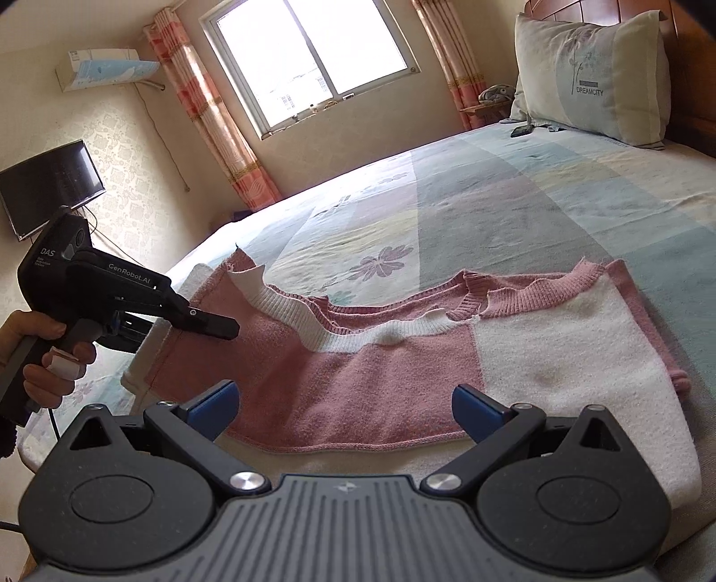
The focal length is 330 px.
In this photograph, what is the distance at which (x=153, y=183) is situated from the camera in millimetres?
2160

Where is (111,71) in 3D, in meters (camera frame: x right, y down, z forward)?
(-1.777, -1.745, 1.528)

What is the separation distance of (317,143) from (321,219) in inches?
76.33

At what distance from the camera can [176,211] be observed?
2369 millimetres

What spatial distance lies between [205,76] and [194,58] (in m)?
0.22

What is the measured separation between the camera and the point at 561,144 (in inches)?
25.88

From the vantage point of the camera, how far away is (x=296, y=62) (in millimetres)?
2239

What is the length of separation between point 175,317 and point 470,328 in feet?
0.80

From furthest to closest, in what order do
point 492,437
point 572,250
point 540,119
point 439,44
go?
point 439,44, point 540,119, point 572,250, point 492,437

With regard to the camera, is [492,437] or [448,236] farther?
[448,236]

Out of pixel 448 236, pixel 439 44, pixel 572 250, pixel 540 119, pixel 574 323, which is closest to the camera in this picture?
pixel 574 323

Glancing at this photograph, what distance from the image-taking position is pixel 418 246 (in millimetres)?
514

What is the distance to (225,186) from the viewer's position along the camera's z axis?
8.698ft

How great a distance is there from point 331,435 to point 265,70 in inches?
119.63

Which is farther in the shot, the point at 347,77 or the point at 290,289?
the point at 347,77

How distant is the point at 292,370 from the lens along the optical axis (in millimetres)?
315

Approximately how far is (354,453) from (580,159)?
0.71 m

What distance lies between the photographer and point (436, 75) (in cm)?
204.9

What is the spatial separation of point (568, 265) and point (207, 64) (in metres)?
3.18

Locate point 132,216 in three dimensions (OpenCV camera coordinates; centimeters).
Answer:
(-151.8, -62.4, 192.4)

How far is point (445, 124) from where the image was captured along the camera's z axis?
2250 millimetres

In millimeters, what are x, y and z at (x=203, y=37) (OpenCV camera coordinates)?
(-1295, -2387, 2040)

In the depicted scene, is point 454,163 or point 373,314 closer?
point 373,314
